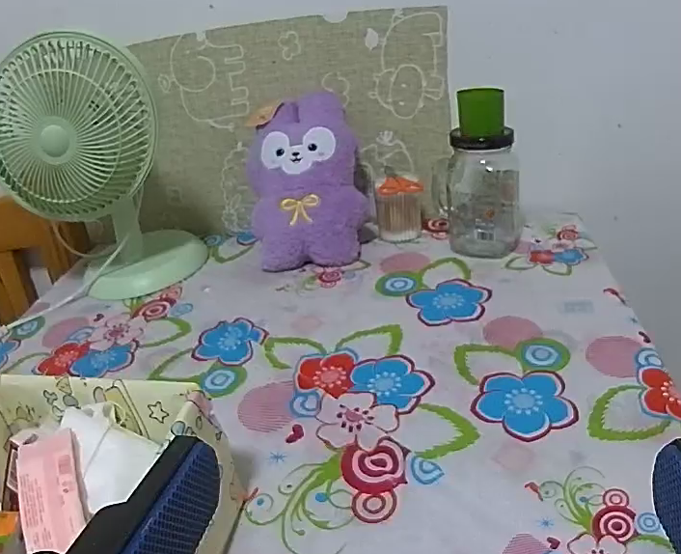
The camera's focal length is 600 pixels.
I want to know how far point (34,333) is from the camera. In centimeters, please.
~64.3 cm
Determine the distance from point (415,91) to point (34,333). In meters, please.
~0.559 m
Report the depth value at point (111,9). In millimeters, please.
~724 mm
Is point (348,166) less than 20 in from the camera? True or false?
false
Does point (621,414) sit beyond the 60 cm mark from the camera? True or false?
false
